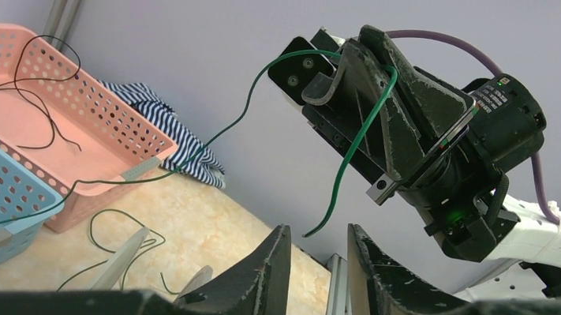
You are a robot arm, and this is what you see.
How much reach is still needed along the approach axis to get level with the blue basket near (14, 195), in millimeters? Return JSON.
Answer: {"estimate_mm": 145}
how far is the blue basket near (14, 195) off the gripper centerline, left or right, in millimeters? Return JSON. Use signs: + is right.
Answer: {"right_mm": -324}
